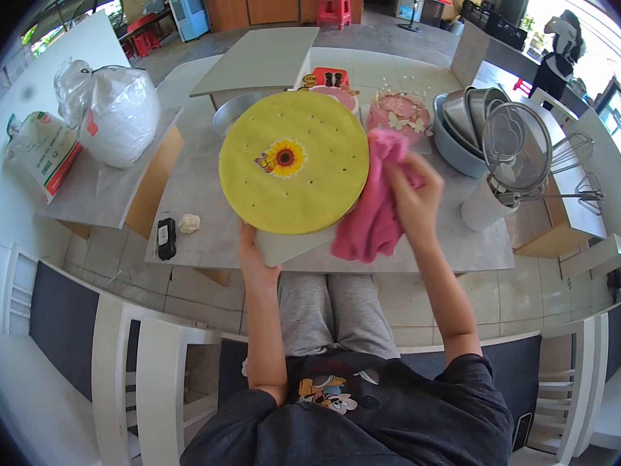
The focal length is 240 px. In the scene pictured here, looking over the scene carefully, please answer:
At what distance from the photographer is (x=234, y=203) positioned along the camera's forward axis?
271 millimetres

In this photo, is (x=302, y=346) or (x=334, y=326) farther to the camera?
(x=334, y=326)

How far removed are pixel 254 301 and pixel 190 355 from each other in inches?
28.48

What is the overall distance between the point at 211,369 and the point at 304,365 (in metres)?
0.69

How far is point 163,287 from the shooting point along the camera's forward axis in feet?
3.15

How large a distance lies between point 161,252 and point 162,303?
0.61 metres

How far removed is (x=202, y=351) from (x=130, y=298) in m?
0.50

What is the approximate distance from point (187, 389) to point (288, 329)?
69.7 cm

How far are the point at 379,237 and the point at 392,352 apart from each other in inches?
13.11

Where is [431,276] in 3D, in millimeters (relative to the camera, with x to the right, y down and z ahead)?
(166, 59, 293)

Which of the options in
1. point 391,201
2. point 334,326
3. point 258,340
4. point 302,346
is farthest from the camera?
point 334,326

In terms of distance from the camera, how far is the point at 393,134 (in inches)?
9.99

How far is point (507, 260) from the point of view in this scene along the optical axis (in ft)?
1.61

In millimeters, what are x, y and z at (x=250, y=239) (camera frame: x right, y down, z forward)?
(-86, 9, 336)

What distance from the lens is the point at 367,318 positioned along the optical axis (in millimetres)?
490

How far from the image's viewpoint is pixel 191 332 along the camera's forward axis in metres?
0.44

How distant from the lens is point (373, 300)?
0.51 m

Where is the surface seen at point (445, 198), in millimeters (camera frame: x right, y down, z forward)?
(360, -95, 563)

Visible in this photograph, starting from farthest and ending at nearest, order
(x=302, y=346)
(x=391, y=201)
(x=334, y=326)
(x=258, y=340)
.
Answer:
1. (x=334, y=326)
2. (x=302, y=346)
3. (x=258, y=340)
4. (x=391, y=201)

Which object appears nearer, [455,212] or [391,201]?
[391,201]

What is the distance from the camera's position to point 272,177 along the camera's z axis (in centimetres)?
26.5

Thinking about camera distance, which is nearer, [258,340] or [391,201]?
[391,201]

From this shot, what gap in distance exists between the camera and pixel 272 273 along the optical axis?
1.131 ft
